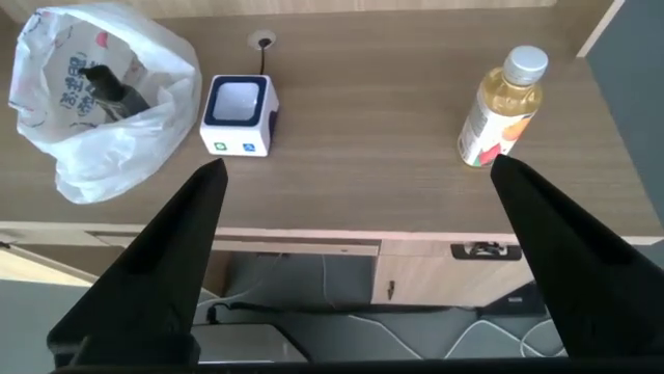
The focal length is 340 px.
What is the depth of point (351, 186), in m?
0.500
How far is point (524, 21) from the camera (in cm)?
65.8
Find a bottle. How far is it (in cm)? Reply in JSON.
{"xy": [498, 109], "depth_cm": 39.2}
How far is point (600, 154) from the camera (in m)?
0.508
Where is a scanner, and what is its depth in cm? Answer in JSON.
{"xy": [239, 114], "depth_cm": 50.1}
